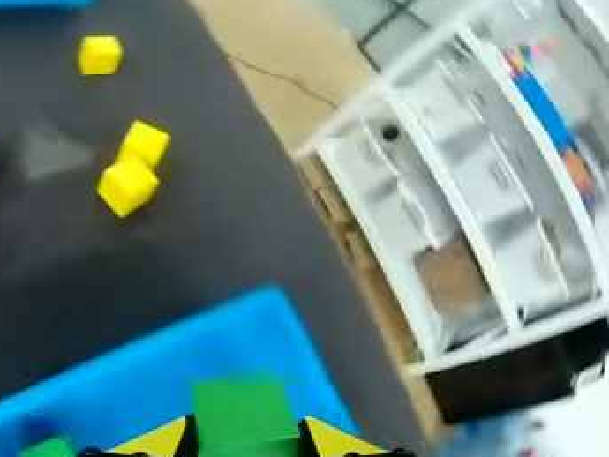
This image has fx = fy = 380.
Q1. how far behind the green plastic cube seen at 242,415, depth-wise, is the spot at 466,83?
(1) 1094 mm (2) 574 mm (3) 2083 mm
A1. 1

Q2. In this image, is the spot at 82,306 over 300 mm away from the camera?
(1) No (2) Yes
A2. 1

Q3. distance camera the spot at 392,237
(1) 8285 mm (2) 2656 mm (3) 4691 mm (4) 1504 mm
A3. 4

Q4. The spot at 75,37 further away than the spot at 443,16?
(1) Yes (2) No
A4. 2

